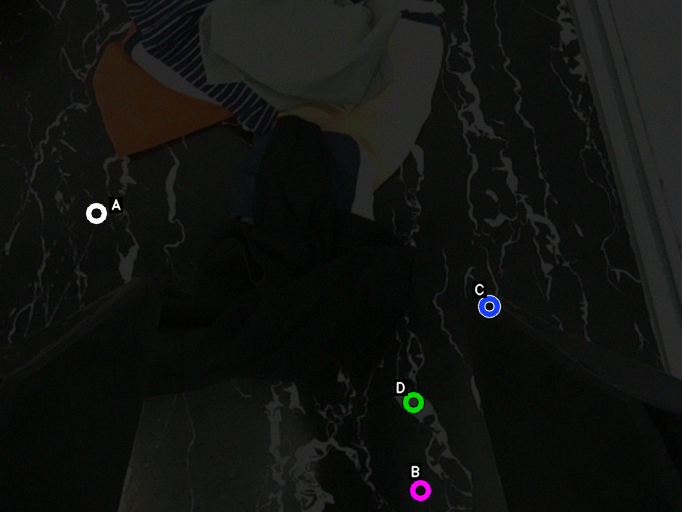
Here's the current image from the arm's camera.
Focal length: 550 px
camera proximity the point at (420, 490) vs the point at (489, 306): The point at (489, 306).
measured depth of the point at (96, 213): 17 in.
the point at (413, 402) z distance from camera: 16 in.
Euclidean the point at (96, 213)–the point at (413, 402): 11 in.
